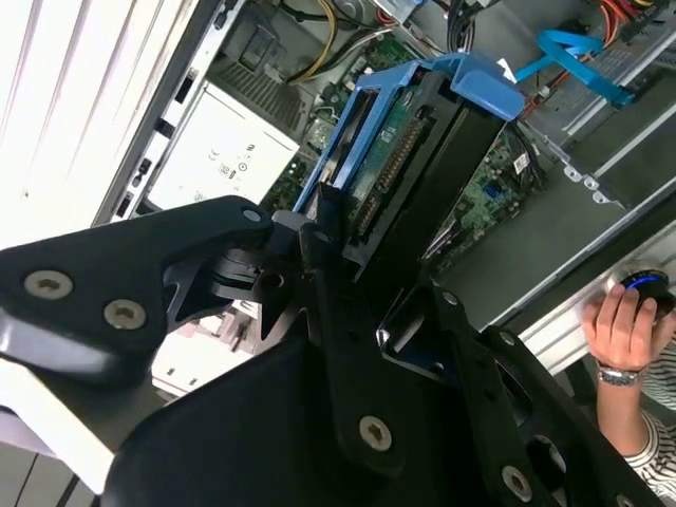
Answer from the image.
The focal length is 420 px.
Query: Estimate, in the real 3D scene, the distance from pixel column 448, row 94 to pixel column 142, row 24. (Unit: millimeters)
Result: About 419 mm.
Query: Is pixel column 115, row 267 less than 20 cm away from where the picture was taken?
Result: Yes.
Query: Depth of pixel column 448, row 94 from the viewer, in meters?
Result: About 0.11 m.
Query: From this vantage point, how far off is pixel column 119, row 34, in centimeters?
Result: About 42 cm.
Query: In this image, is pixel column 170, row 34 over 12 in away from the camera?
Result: Yes.
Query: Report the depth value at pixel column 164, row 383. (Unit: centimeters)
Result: About 70 cm.
